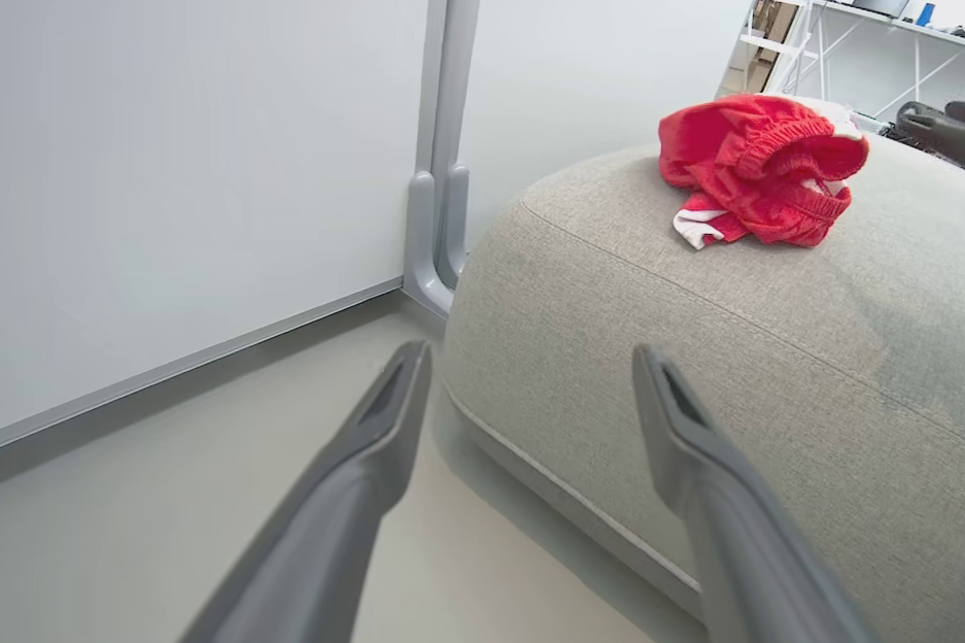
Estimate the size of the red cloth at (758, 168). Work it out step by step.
Physical size ≈ 14.7 cm
Edge pixels: (659, 162), (851, 175)
Size in pixels = √((851 - 659)² + (175 - 162)²) = 192 px
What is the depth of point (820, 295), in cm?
35.0
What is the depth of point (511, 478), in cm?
58.8
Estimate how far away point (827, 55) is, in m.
3.296
